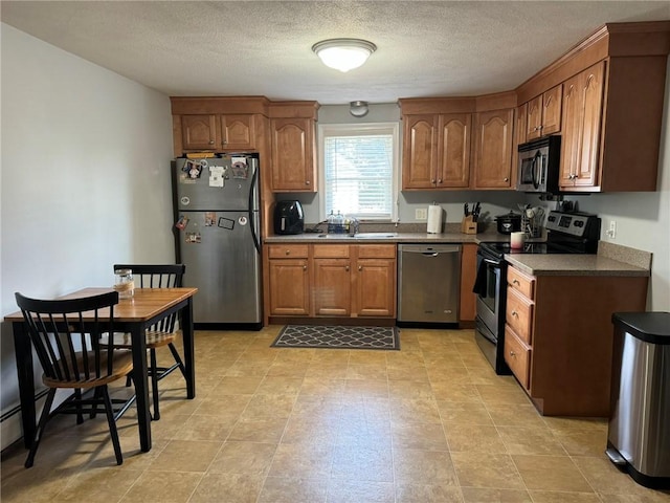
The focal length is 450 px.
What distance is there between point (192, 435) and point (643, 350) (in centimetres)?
233

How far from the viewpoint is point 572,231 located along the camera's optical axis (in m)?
3.37

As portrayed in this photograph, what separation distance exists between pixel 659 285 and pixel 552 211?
4.84ft

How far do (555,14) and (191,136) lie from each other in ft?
10.6

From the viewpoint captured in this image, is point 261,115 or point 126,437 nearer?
point 126,437

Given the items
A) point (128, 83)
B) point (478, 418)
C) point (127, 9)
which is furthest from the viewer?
point (128, 83)

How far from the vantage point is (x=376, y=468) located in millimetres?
2205

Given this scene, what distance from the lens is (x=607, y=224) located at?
305 cm

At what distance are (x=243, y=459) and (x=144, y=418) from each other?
1.82 ft

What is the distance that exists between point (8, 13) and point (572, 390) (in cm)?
365

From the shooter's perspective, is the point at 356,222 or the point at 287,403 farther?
the point at 356,222

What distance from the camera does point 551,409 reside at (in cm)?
271

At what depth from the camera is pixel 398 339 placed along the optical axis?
4.09 metres

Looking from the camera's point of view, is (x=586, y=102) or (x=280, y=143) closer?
(x=586, y=102)

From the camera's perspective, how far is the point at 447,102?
4324 mm

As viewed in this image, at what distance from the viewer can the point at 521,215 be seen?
4492 millimetres

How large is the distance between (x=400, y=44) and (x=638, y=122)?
1421 mm

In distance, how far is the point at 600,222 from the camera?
315 centimetres

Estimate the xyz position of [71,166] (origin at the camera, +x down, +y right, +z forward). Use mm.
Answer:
(-542, -1673, 2854)

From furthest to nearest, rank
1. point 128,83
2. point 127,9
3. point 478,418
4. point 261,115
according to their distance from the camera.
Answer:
point 261,115
point 128,83
point 478,418
point 127,9

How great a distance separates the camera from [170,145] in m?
4.28

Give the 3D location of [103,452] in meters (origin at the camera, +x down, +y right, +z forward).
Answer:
(1.06, -1.22, 2.37)

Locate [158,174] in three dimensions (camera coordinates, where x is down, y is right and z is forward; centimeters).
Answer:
(-69, -159, 404)
